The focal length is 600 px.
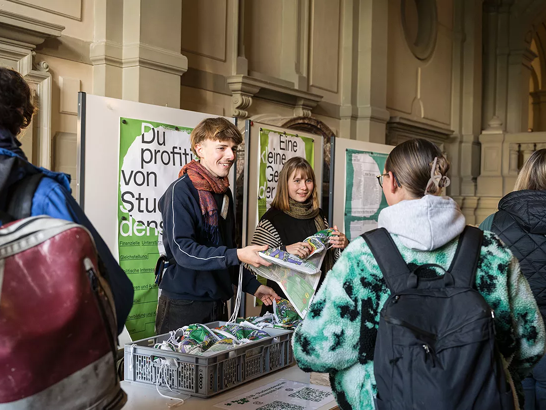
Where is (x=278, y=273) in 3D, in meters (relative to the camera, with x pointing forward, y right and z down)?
(2.59, 0.02, 0.30)

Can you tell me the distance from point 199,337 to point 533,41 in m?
14.7

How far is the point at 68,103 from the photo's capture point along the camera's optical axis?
4.03 m

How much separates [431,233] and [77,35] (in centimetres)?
339

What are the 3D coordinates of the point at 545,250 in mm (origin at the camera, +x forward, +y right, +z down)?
(2360, 1081, 180)

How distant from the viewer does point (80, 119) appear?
3.07 metres

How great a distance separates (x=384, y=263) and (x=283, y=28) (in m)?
5.24

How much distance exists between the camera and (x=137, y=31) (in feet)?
14.0

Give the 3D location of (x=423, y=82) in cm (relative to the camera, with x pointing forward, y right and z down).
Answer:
(893, 225, -182)

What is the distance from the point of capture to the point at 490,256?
150 centimetres

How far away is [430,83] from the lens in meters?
9.14

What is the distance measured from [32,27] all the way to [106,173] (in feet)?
3.61

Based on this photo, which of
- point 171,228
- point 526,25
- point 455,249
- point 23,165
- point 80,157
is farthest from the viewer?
point 526,25

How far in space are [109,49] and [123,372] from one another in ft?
8.60

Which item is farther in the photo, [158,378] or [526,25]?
[526,25]

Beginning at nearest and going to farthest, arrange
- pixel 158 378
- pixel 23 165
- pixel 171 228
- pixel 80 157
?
pixel 23 165
pixel 158 378
pixel 171 228
pixel 80 157

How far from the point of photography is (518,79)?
10.4 m

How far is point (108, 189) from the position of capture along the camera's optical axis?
3260mm

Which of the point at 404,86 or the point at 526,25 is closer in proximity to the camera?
the point at 404,86

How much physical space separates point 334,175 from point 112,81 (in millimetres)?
1946

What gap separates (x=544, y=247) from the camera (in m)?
2.36

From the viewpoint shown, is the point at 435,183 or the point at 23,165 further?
the point at 435,183

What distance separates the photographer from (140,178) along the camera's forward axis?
343cm
